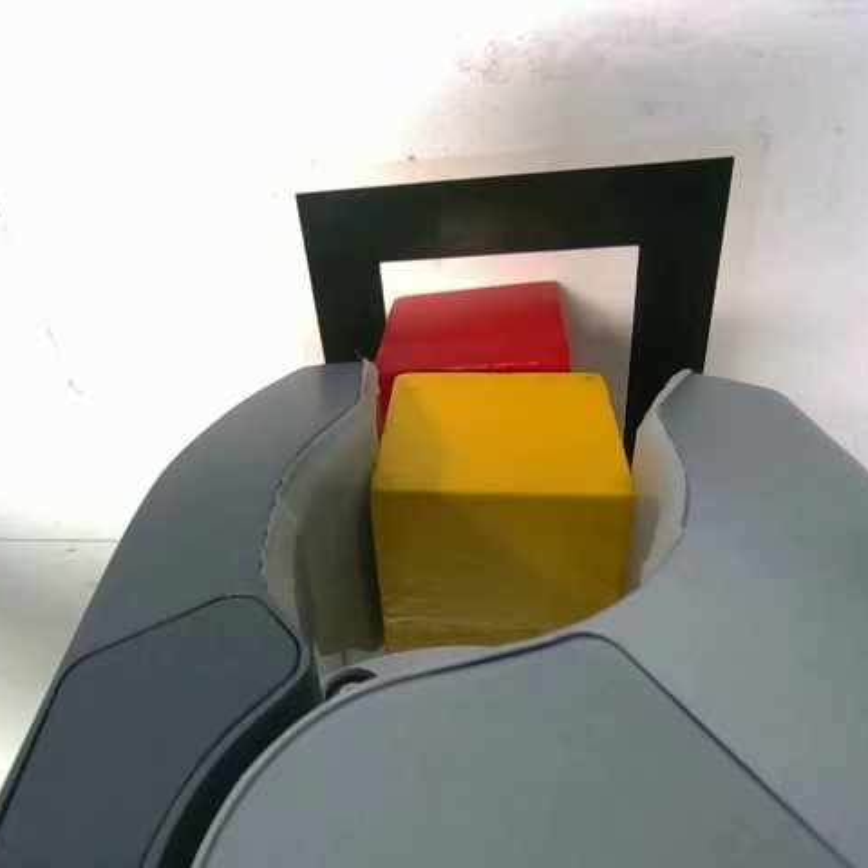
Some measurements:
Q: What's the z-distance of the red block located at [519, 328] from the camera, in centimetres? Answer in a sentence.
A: Measured from the camera, the red block located at [519, 328] is 15 cm away.
